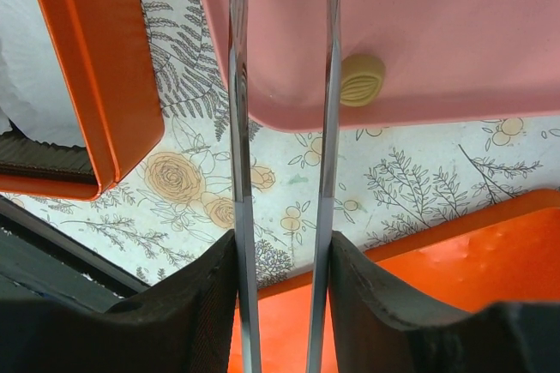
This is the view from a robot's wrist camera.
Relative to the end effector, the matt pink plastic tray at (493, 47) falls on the right.
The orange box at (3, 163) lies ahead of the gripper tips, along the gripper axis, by 5.2 cm.
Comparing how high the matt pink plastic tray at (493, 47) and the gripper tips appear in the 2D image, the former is higher.
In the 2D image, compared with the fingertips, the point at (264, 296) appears lower.
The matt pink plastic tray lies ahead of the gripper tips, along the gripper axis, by 6.9 cm.
